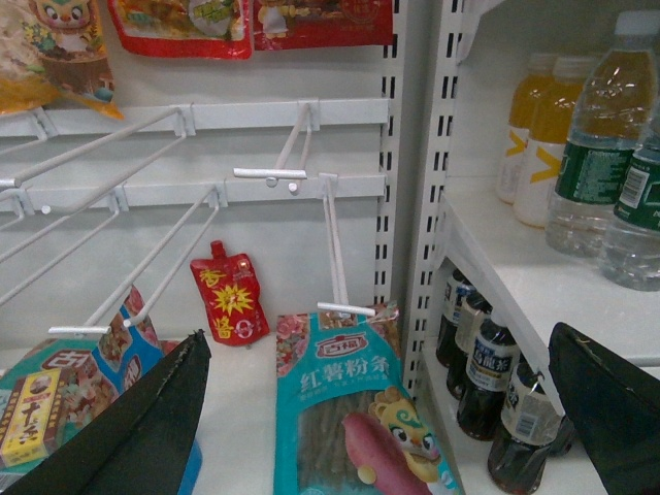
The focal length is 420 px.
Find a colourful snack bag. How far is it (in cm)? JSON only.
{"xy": [155, 28], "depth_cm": 43.6}
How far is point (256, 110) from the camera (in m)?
0.50
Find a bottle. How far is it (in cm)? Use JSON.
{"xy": [551, 121], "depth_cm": 43.4}
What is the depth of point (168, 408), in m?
0.08
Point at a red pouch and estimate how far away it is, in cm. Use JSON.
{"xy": [228, 284], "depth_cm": 63.6}
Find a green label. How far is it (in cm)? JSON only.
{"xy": [592, 172], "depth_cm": 38.7}
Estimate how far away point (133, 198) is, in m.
0.54
